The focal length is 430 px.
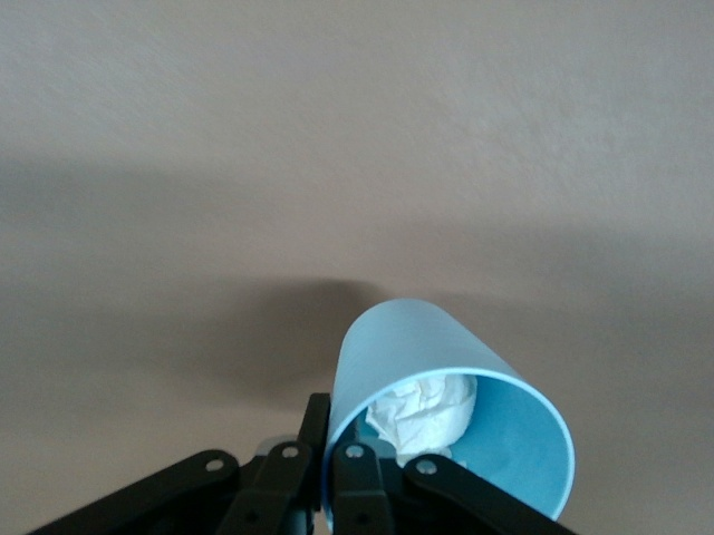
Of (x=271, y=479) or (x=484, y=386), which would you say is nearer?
(x=271, y=479)

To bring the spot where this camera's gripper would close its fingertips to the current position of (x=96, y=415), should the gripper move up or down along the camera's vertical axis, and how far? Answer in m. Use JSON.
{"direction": "down", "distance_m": 0.021}

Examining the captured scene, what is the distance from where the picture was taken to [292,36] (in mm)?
203

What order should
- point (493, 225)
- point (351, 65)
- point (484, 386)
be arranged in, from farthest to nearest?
point (493, 225), point (351, 65), point (484, 386)

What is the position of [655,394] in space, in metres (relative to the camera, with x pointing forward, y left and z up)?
(0.269, -0.185, -0.076)

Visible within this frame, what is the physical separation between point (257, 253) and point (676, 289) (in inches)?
9.50

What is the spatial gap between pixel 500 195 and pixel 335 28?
0.117 meters

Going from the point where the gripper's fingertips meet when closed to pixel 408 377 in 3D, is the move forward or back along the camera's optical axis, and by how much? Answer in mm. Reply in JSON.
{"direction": "back", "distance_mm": 42}

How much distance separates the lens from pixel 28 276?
22.7 centimetres

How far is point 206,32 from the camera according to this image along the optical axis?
0.201 metres

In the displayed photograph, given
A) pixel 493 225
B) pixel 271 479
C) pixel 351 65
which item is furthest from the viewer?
pixel 493 225

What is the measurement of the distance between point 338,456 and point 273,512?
0.101 feet

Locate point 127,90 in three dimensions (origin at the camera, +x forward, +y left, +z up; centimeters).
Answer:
(20.5, 11.1, 8.7)

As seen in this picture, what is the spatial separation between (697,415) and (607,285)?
11.6 centimetres

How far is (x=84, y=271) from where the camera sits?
0.228 metres

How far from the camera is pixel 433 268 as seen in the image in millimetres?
238

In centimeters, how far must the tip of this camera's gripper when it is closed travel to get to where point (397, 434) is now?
2.7

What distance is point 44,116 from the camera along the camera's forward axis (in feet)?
0.677

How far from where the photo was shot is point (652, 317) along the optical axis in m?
0.254

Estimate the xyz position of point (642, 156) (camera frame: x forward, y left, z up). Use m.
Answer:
(0.228, -0.150, 0.062)

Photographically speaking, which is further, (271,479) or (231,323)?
(231,323)

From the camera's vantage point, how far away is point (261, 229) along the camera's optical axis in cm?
22.7

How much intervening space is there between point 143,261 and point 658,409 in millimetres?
322

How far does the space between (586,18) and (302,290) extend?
19.6cm

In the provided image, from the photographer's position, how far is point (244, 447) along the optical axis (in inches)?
10.31

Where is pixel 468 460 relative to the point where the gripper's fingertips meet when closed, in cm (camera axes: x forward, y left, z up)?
(0.8, -5.3, -1.3)

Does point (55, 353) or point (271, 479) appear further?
point (55, 353)
